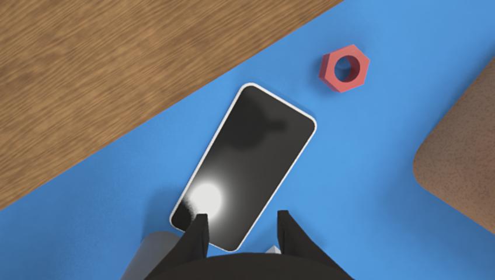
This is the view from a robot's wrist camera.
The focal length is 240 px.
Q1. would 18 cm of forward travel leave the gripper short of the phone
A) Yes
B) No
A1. B) No

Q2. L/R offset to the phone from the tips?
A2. Right: 0.3 cm

